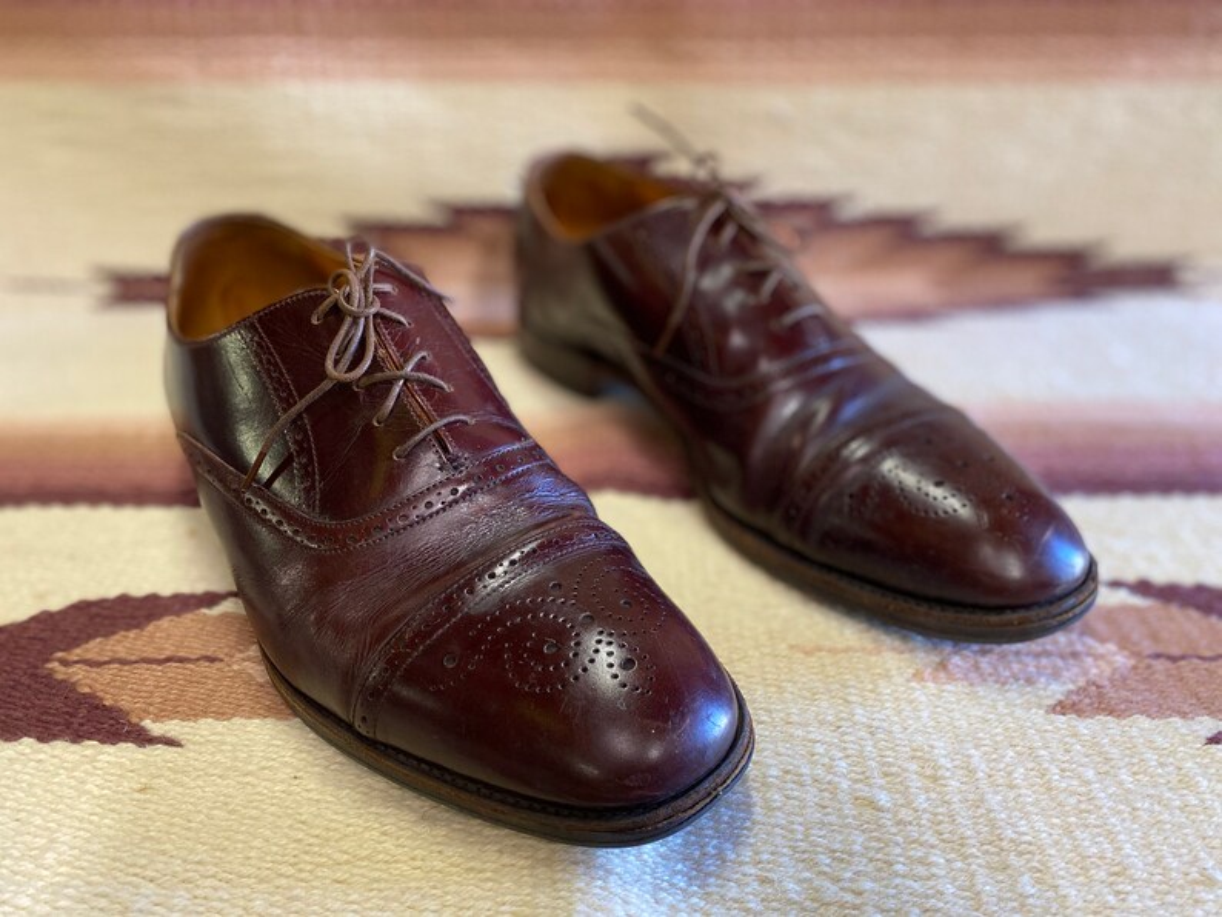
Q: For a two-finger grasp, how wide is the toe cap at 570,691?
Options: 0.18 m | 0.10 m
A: 0.10 m
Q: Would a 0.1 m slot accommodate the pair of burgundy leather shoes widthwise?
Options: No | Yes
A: No
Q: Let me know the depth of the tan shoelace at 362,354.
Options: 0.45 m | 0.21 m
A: 0.45 m
